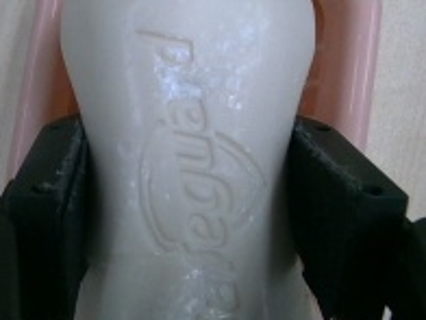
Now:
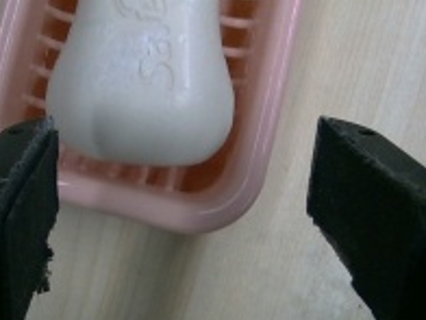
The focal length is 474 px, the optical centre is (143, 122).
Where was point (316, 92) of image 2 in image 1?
hidden
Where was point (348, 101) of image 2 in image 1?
hidden
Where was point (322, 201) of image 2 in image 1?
on the gripper
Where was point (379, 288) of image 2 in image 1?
on the gripper
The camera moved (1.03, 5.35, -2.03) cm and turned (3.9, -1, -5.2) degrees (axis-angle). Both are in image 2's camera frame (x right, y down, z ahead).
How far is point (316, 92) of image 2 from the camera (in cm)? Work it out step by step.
In image 1: hidden, so can't triangulate
Depth ≈ 16.3 cm
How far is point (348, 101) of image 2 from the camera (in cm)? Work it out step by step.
In image 1: hidden, so can't triangulate
Depth ≈ 16.2 cm
